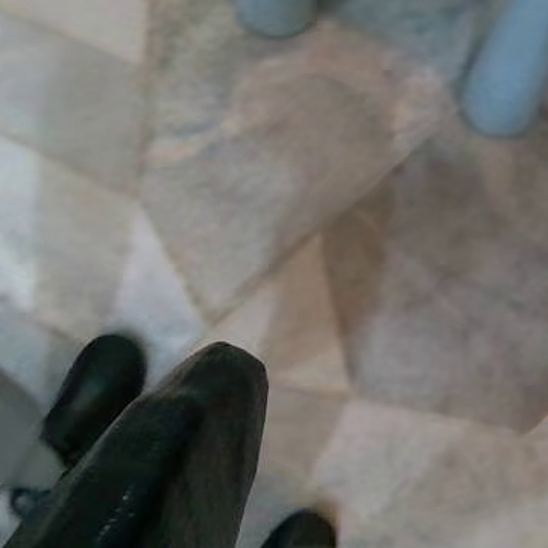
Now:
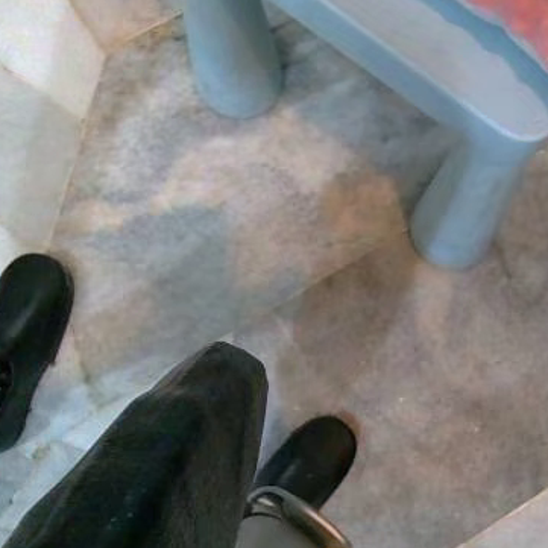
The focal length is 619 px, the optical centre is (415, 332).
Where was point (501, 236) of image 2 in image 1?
[546, 99]
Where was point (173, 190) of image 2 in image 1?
[237, 114]
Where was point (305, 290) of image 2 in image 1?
[378, 182]
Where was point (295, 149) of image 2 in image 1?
[340, 56]
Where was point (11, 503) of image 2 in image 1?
hidden
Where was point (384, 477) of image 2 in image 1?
[489, 339]
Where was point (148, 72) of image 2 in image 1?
[190, 11]
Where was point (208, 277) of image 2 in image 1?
[287, 186]
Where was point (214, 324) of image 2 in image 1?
[301, 229]
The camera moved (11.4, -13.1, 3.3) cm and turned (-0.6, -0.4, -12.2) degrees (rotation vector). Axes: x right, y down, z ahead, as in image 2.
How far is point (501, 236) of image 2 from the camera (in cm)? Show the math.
Match in image 1: (546, 99)
Lens distortion: small
Corrected for the turn = (546, 99) rotated by (0.6, 0.4, 12.2) degrees = (598, 125)
Shift in y = 125 - 236 = -111 px
Pixels from centre = 125 - 332 = -207 px
Depth = (focal length × move down - pixels from centre × move ahead) / shift = (619 × (-13.1) - (-207) × 3.3) / (-111) = (-8108.9 - (-683.1)) / (-111) = -7425.8 / (-111) = 66.9 cm
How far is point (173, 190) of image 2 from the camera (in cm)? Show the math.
Match in image 1: (237, 114)
Lens distortion: small
Corrected for the turn = (237, 114) rotated by (0.6, 0.4, 12.2) degrees = (292, 75)
Shift in x = 292 - 173 = 119 px
Pixels from centre = 292 - 415 = -123 px
Depth = (focal length × move right - pixels from centre × move ahead) / shift = (619 × 11.4 - (-123) × 3.3) / 119 = (7056.6 - (-405.9)) / 119 = 7462.5 / 119 = 62.7 cm
